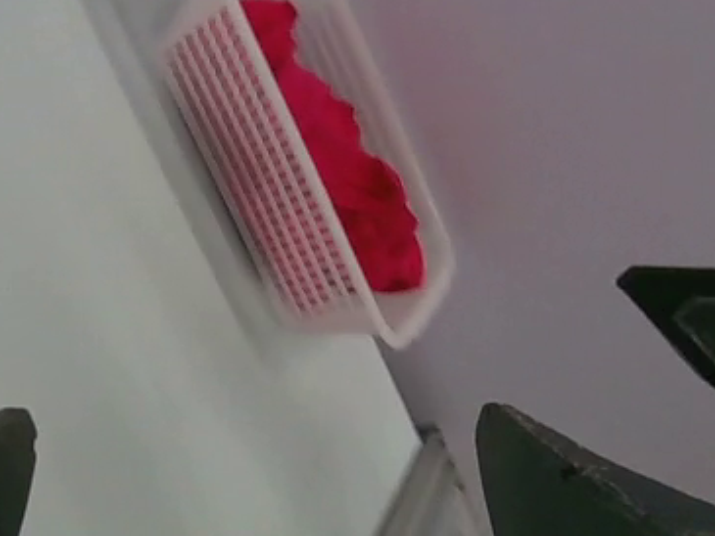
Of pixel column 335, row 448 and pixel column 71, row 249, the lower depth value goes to pixel column 71, row 249.
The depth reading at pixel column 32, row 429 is 0.143 meters.
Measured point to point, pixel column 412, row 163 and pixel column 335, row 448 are 0.311 meters apart.
